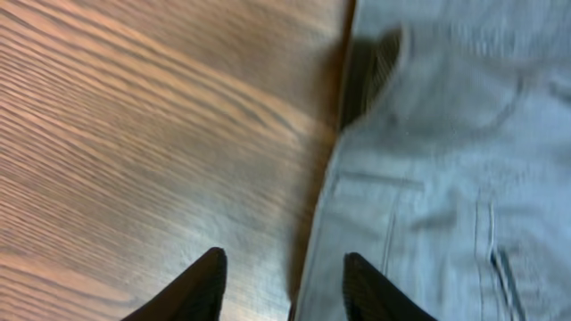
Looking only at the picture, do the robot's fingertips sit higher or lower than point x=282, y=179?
Lower
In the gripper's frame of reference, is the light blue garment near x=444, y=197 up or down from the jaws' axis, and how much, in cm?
Down: 2.7 cm
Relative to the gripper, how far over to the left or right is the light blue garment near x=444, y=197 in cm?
Right: 9.9 cm
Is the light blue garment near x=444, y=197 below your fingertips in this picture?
No
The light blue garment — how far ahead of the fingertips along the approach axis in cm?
About 8.1 cm
